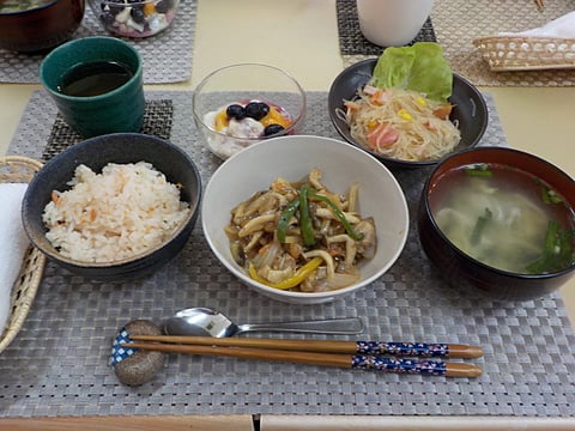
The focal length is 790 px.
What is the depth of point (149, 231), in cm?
53.7
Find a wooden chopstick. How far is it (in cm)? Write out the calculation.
Pixel: (320, 359)
Endpoints: (122, 345), (478, 370)
Apparent size = sqrt((478 - 122)^2 + (370 - 345)^2) = 357 px
True size: about 22.6 cm
Depth = focal length * true size / apparent size = 790 * 22.6 / 357 = 50.0 cm
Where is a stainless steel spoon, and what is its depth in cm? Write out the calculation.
Pixel: (228, 327)
Endpoints: (163, 325), (362, 327)
Apparent size = sqrt((362 - 163)^2 + (327 - 325)^2) = 199 px
True size: about 13.0 cm
Depth = focal length * true size / apparent size = 790 * 13.0 / 199 = 51.6 cm
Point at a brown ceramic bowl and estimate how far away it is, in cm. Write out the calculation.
Pixel: (96, 162)
Endpoints: (22, 219), (199, 178)
Apparent size = sqrt((199 - 22)^2 + (219 - 178)^2) = 182 px
True size: about 12.8 cm
Depth = focal length * true size / apparent size = 790 * 12.8 / 182 = 55.6 cm
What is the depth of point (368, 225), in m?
0.56
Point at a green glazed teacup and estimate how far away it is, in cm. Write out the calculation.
Pixel: (103, 103)
Endpoints: (58, 47), (139, 131)
Apparent size = sqrt((139 - 58)^2 + (131 - 47)^2) = 117 px
True size: about 9.0 cm
Depth = focal length * true size / apparent size = 790 * 9.0 / 117 = 60.8 cm
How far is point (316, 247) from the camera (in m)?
0.55
